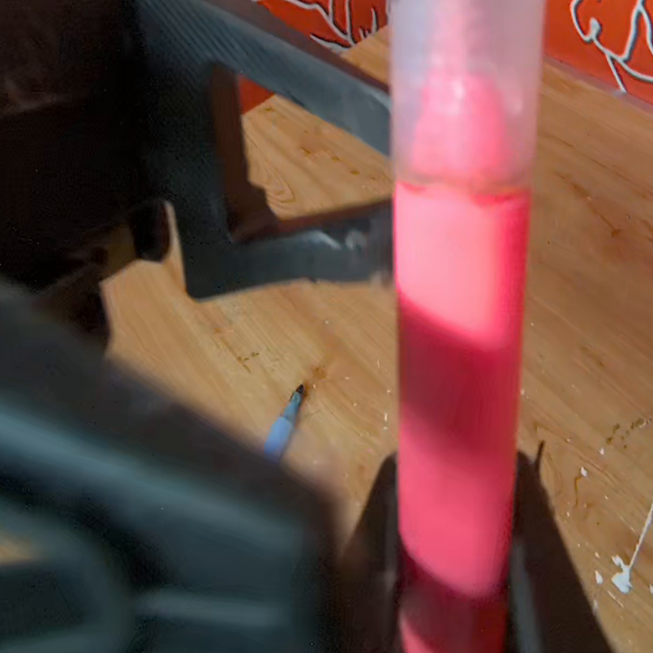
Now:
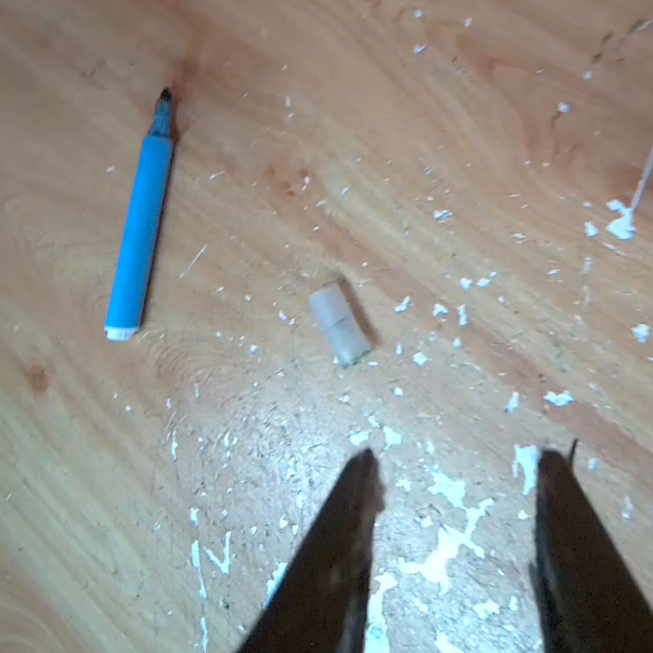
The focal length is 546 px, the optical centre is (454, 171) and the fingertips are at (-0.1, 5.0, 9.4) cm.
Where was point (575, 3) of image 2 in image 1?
[596, 398]
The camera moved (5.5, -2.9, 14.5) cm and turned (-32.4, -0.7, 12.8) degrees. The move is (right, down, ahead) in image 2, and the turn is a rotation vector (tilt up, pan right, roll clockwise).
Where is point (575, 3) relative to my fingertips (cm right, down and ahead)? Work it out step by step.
Match in image 1: (596, 398)
Lens distortion: small, but non-square pixels can throw off triangulation
Depth ≈ 26.9 cm
Right of the camera ≈ 6.0 cm
Down from the camera ≈ -7.7 cm
Offset = (right, down, depth) - fingertips = (6.0, -7.7, 26.9) - (-0.1, 5.0, 9.4) = (6.1, -12.7, 17.5) cm
Between the fingers? no
